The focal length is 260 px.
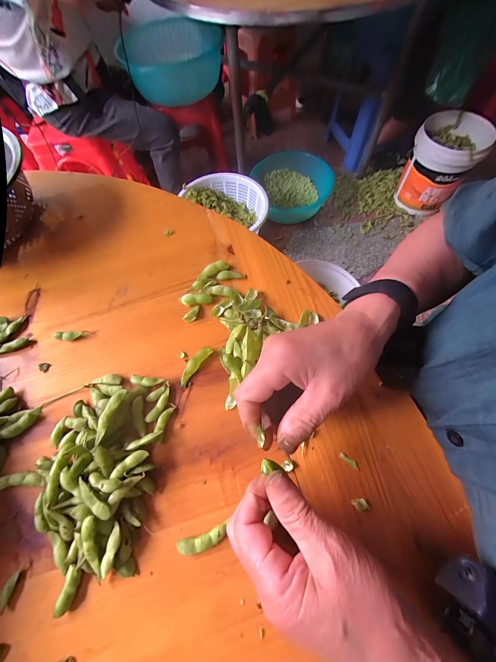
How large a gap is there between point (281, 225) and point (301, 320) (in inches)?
47.91

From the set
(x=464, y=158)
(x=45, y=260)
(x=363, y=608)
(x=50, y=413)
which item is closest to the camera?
(x=363, y=608)

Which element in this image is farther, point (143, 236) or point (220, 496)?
point (143, 236)

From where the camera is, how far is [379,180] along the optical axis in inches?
61.07

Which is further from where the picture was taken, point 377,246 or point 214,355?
point 377,246

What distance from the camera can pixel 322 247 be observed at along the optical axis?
4.357 ft

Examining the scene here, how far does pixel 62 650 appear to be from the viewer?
0.204 meters

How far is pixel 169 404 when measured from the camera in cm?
27.5

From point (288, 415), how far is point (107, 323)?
24.4 cm

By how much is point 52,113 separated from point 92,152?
14.6 centimetres

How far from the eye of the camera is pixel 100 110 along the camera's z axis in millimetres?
946

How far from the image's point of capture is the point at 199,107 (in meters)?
1.141

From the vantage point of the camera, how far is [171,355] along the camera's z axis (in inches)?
11.71

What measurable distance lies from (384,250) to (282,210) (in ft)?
1.832

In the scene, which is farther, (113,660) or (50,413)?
(50,413)

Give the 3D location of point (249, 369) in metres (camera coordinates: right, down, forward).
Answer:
(0.001, 0.039, 0.268)

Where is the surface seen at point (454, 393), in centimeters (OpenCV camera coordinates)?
(16.9, 5.1, 21.5)

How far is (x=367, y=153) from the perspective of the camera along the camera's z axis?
1.604 m

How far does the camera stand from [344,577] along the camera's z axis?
0.478ft

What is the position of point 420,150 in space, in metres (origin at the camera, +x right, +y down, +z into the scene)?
(0.807, -0.842, 1.228)

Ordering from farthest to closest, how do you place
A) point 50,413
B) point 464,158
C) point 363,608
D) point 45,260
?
point 464,158 → point 45,260 → point 50,413 → point 363,608

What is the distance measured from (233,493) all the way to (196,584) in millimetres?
70

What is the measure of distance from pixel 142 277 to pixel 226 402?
0.650ft
